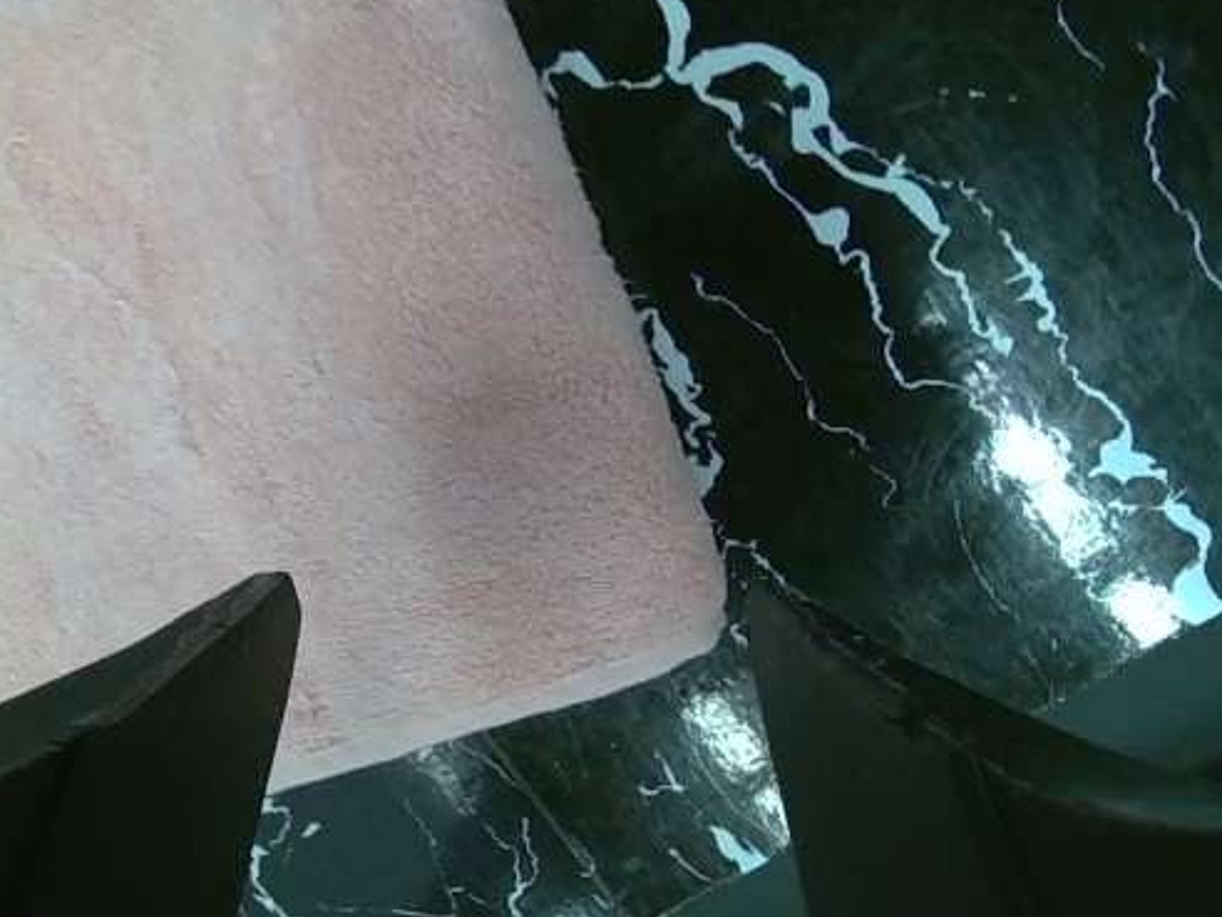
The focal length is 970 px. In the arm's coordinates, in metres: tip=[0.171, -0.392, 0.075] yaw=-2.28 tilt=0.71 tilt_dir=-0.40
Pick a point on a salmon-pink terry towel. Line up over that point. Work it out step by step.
Salmon-pink terry towel: pixel (192, 274)
Going straight down, the gripper lands at: (574, 554)
Offset right in the image ≈ -0.081 m
Offset up in the image ≈ 0.052 m
Image right, in the arm's axes = (cos(yaw), sin(yaw)) = (cos(-2.28), sin(-2.28)) = (-0.651, -0.759)
Image up, in the arm's axes = (-sin(yaw), cos(yaw)) = (0.759, -0.651)
Move = offset right * image right + offset up * image up = -0.081 * (-0.651, -0.759) + 0.052 * (0.759, -0.651) = (0.092, 0.028) m
New position = tip + move = (0.171, -0.392) + (0.092, 0.028) = (0.263, -0.364) m
Length of the move = sqrt(0.092^2 + 0.028^2) = 0.096 m
Already lined up (within 0.02 m)? 0.096 >= 0.02, so no
